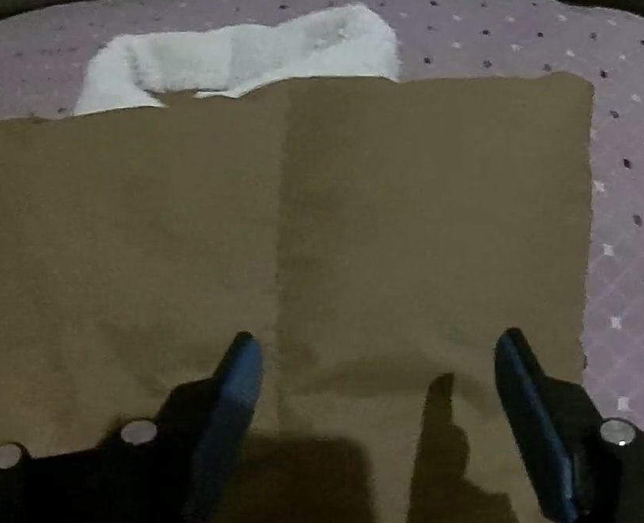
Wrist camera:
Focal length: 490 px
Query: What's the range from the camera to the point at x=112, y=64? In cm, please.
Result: about 36.3 centimetres
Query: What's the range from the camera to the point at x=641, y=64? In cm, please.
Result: about 35.0 centimetres
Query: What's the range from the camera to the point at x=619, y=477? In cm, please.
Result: about 6.2 centimetres
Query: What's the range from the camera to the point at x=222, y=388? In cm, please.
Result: about 9.5 centimetres
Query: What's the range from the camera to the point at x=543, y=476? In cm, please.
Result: about 7.5 centimetres
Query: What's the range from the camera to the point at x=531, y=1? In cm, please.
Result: about 41.5 centimetres
